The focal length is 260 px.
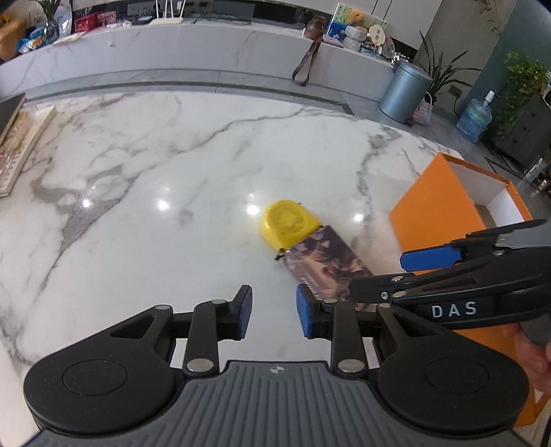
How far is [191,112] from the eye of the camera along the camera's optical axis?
0.362 m

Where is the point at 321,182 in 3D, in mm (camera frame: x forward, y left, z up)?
(331, -59, 63)

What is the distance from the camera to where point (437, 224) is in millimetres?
238

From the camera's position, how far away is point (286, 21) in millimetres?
1368

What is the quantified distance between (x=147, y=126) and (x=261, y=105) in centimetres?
19.7

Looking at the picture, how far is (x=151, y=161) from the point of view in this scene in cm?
28.8

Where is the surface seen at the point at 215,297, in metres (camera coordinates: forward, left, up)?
(0.216, 0.054, -0.060)

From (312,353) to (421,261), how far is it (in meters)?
0.124

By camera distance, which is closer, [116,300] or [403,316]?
[403,316]

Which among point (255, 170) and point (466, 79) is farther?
point (466, 79)

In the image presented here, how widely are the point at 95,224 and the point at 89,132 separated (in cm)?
18.6

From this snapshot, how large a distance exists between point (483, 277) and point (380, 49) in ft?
6.365

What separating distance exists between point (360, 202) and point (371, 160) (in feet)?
0.369

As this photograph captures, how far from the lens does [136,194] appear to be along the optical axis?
257 millimetres

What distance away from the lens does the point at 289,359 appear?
199mm

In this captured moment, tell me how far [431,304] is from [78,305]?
0.266m

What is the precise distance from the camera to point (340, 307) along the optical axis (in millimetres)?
96

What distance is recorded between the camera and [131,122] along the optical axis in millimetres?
324

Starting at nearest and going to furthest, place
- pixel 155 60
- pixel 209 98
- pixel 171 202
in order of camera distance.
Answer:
1. pixel 171 202
2. pixel 209 98
3. pixel 155 60

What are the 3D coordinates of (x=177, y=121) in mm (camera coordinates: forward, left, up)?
(343, 150, 163)

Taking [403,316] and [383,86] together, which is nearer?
[403,316]

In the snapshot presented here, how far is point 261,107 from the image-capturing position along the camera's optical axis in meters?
0.410

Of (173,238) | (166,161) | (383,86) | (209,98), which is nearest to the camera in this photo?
(173,238)
